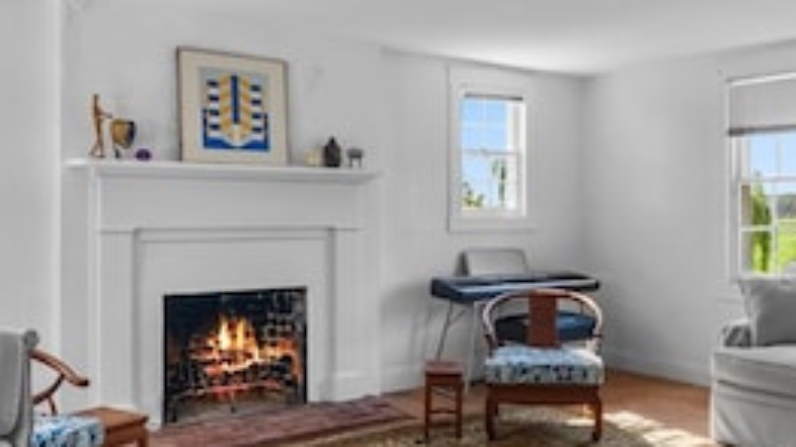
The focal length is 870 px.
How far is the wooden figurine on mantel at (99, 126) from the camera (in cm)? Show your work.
Edges: (99, 93), (99, 159)
Real size ≈ 35.7 cm
Size in the image = 159 − 93 = 66 px
Distance from the camera = focal length × real size / size in the image = 870 × 35.7 / 66 = 470.6 cm
